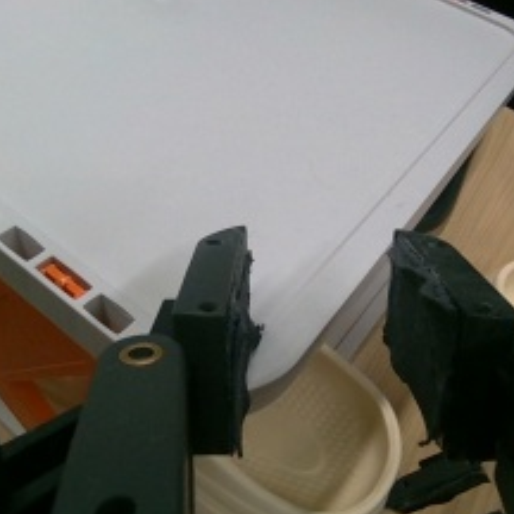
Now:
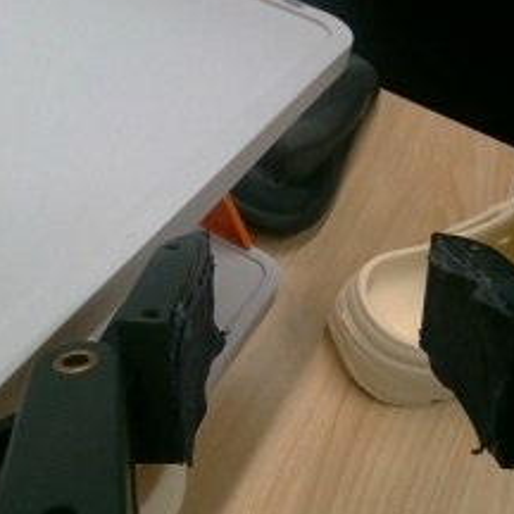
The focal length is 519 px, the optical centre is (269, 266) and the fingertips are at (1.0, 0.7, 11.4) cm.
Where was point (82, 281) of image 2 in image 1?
[368, 240]
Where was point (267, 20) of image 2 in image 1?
[457, 24]
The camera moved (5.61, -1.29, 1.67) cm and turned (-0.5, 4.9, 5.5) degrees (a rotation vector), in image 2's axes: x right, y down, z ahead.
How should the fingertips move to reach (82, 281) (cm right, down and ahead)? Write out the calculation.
Same point in image 1: (368, 240)
Lens distortion: small
With the camera's turn undone = (368, 240) rotated by (0.5, -4.9, -5.5) degrees = (320, 229)
Disparity in x = 320 - 82 = 238 px
Pixels from centre = 320 - 269 = 51 px
Depth = (focal length * move right - pixels from centre * move ahead) / disparity = (519 * 5.61 - 51 * 1.67) / 238 = (2911.59 - 85.17) / 238 = 2826.42 / 238 = 11.9 cm
Right of the camera = (x - centre x) * depth / focal length = (82 - 269) * 11.9 / 519 = -4.3 cm
Down from the camera = (y - centre y) * depth / focal length = (281 - 266) * 11.9 / 519 = 0.3 cm
From the fingertips = (right, down, depth) - fingertips = (-4.3, 0.3, 11.9) - (1.0, 0.7, 11.4) = (-5.3, -0.4, 0.5) cm
Between the fingers? no
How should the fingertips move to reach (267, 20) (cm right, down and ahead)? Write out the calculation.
Same point in image 1: (457, 24)
Lens distortion: small
With the camera's turn undone = (457, 24) rotated by (0.5, -4.9, -5.5) degrees = (385, 10)
Disparity in x = 385 - 267 = 118 px
Pixels from centre = 385 - 269 = 116 px
Depth = (focal length * move right - pixels from centre * move ahead) / disparity = (519 * 5.61 - 116 * 1.67) / 118 = (2911.59 - 193.72) / 118 = 2717.87 / 118 = 23.0 cm
Right of the camera ≈ -0.1 cm
Down from the camera ≈ -11.1 cm
From the fingertips = (right, down, depth) - fingertips = (-0.1, -11.1, 23.0) - (1.0, 0.7, 11.4) = (-1.1, -11.8, 11.6) cm
Between the fingers? no
